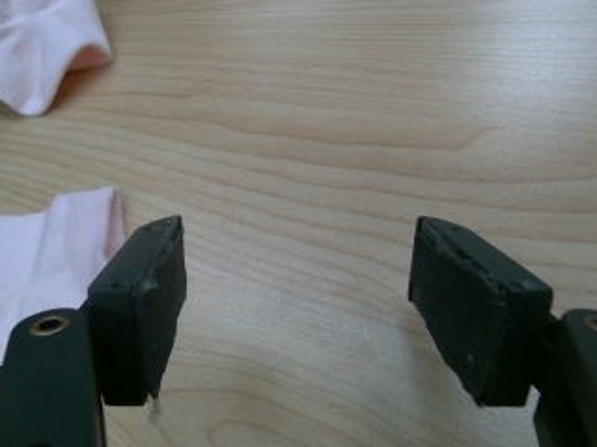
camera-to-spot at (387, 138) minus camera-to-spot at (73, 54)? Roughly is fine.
Approximately -5 cm.
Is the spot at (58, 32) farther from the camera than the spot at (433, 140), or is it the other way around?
The more distant is the spot at (58, 32).
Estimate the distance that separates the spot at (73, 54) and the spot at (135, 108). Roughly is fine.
Estimated: 6 cm.
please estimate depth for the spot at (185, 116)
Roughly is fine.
19 cm.
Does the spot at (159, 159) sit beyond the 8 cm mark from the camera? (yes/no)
Yes
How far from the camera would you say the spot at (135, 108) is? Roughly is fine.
Roughly 20 cm from the viewpoint.
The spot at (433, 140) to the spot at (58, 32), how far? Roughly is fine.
About 21 cm, straight-line.
